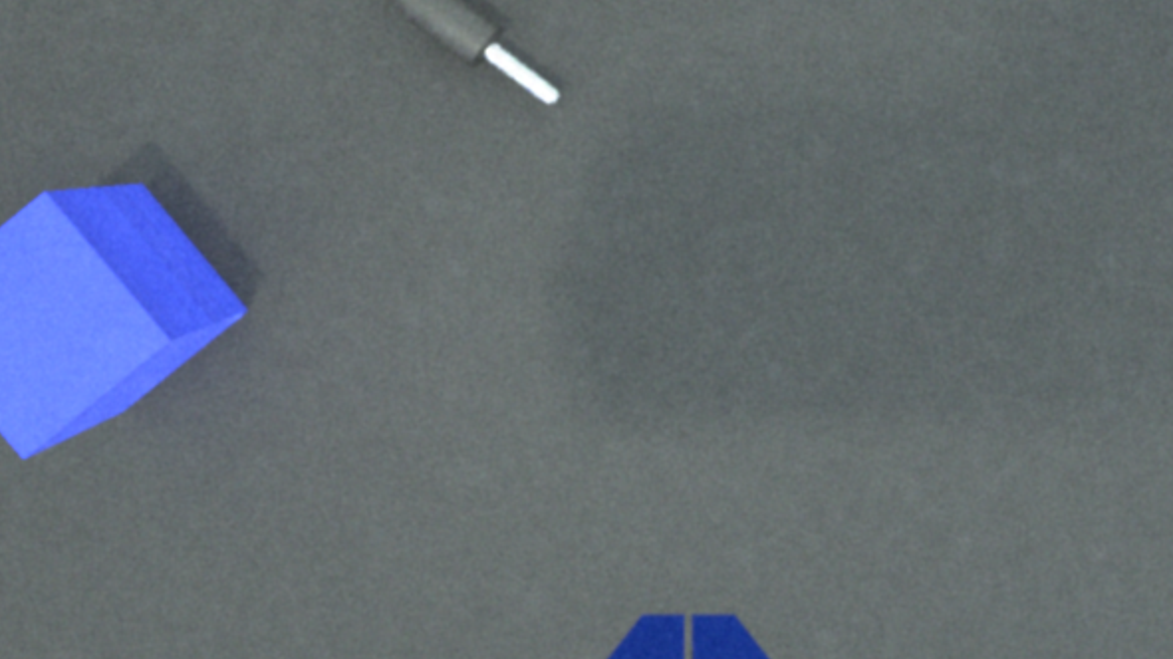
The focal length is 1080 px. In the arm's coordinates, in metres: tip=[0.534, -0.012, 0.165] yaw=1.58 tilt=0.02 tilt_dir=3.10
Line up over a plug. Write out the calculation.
Plug: at (461, 26)
Where the gripper would land: (688, 467)
Error right in the picture ~ -0.047 m
Error up in the picture ~ 0.095 m
Picture right, in the arm's axes = (cos(yaw), sin(yaw)) = (cos(1.58), sin(1.58)) = (-0.009, 1.000)
Picture up, in the arm's axes = (-sin(yaw), cos(yaw)) = (-1.000, -0.009)
Move = error right * picture right + error up * picture up = -0.047 * (-0.009, 1.000) + 0.095 * (-1.000, -0.009) = (-0.095, -0.048) m
Goal = tip + move = (0.534, -0.012) + (-0.095, -0.048) = (0.439, -0.060) m
Length of the move = sqrt((-0.095)**2 + (-0.048)**2) = 0.106 m
Lined up before moving (within 0.02 m)? 0.106 >= 0.02, so no
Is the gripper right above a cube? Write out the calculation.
Cube: at (92, 310)
Where the gripper would land: (688, 467)
Error right in the picture ~ -0.111 m
Error up in the picture ~ 0.040 m
Picture right, in the arm's axes = (cos(yaw), sin(yaw)) = (cos(1.58), sin(1.58)) = (-0.009, 1.000)
Picture up, in the arm's axes = (-sin(yaw), cos(yaw)) = (-1.000, -0.009)
Move = error right * picture right + error up * picture up = -0.111 * (-0.009, 1.000) + 0.040 * (-1.000, -0.009) = (-0.039, -0.111) m
Goal = tip + move = (0.534, -0.012) + (-0.039, -0.111) = (0.495, -0.123) m
Length of the move = sqrt((-0.039)**2 + (-0.111)**2) = 0.118 m
Lined up (within 0.02 m)? 0.118 >= 0.02, so no
